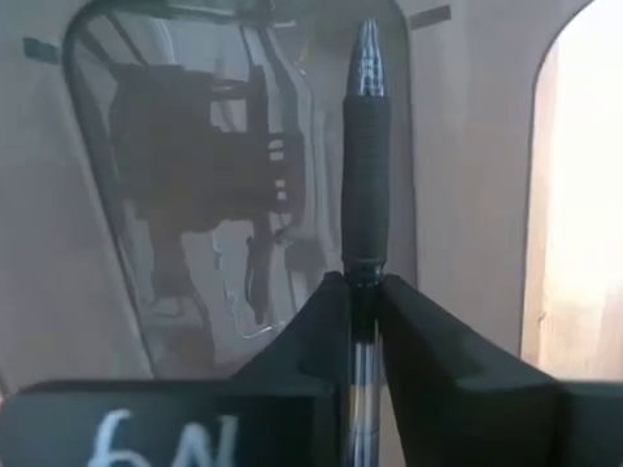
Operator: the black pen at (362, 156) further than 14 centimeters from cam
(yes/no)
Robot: no
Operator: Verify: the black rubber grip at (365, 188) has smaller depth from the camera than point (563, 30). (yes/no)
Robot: yes
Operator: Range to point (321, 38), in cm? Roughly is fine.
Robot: Depth: 15 centimeters.
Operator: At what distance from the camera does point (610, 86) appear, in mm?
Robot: About 203 millimeters.
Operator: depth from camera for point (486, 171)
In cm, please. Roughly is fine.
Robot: Roughly 19 centimeters from the viewpoint.
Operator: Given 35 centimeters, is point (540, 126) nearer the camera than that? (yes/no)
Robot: yes
